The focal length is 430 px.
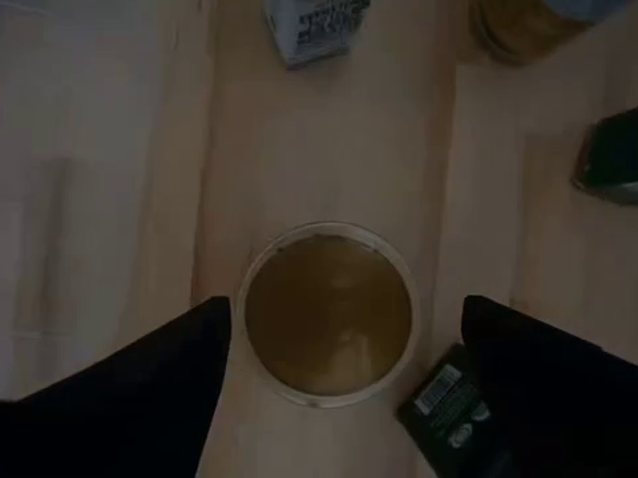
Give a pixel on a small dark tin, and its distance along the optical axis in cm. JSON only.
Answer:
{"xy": [453, 404], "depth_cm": 21.5}

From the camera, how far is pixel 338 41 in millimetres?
223

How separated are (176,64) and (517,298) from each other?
0.790 feet

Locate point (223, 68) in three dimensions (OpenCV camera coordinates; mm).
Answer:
(-53, -96, 240)

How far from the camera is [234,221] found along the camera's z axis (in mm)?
242

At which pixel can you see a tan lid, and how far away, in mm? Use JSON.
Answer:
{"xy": [327, 312], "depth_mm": 142}

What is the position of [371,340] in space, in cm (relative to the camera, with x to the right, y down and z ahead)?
(1.7, 3.4, 14.3)

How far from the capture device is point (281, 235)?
0.24 meters

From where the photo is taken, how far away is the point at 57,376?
9.18 inches

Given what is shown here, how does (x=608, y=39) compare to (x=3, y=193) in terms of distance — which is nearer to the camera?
(x=3, y=193)

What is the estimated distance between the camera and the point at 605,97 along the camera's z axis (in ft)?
0.87

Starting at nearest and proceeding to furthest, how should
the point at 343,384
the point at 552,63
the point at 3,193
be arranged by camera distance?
1. the point at 343,384
2. the point at 3,193
3. the point at 552,63

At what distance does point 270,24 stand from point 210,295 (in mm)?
152

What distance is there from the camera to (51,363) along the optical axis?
0.763ft

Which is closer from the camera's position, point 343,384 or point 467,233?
point 343,384

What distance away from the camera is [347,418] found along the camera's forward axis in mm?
251

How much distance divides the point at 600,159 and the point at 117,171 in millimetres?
270

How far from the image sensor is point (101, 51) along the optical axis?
23.3 cm

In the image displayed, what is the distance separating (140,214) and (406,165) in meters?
0.15
